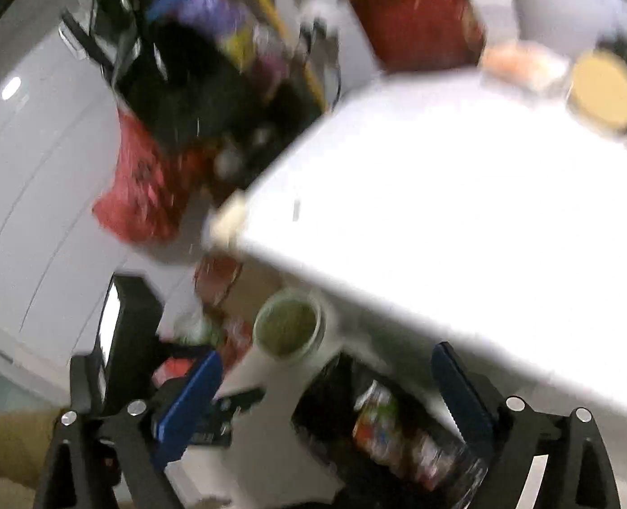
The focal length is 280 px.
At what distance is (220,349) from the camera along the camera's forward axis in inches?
43.41

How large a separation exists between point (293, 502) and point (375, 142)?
3.424ft

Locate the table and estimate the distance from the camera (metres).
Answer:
[482,214], 0.163 metres

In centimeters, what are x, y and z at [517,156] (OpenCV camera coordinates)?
(17.3, -8.9, 17.9)

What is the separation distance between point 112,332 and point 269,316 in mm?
1037

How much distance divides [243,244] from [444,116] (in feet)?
0.868

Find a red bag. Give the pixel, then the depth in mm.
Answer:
(140, 188), 836 mm

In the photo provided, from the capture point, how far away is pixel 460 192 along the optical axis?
7.23 inches

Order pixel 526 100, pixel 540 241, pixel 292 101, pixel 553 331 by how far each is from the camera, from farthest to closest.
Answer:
pixel 292 101
pixel 526 100
pixel 540 241
pixel 553 331

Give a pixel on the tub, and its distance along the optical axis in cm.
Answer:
(289,325), 110.1 cm

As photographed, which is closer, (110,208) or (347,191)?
(347,191)

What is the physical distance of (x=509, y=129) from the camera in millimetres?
204

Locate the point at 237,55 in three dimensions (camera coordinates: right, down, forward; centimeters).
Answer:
(-15.3, -39.5, 42.4)

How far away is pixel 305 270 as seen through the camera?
0.210 metres

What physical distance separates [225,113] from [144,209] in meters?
0.565

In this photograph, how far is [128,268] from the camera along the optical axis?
100.7cm

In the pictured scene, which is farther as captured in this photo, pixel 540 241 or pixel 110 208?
pixel 110 208

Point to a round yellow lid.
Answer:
(603, 89)

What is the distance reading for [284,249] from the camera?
0.231 metres

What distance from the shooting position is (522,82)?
0.696 ft

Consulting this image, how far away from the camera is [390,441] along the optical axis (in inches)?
24.14
